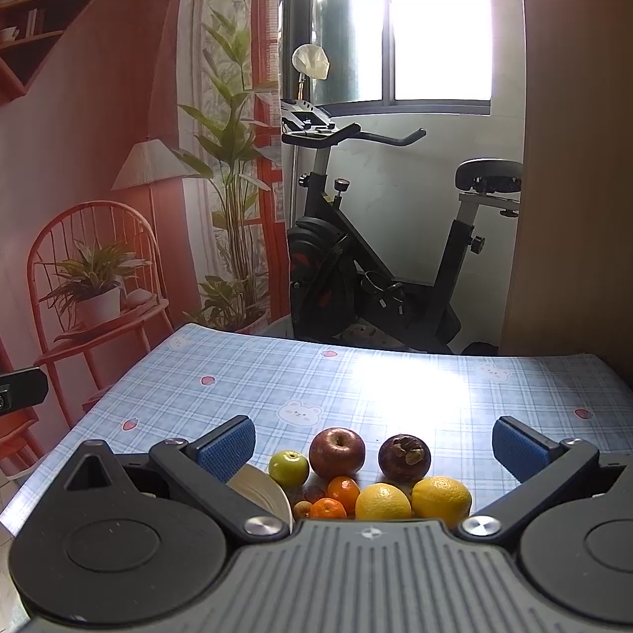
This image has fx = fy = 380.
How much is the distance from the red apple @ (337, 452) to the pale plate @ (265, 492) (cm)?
It comes to 9.0 cm.
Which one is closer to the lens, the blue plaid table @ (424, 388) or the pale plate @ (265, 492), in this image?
It looks like the pale plate is nearer.
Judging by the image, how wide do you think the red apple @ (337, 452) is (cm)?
6.2 cm, roughly.
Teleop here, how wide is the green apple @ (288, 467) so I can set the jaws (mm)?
Probably around 45 mm.
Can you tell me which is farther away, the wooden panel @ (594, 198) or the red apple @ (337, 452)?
The wooden panel sits farther back.
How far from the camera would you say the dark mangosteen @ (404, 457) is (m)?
Around 0.373 m.
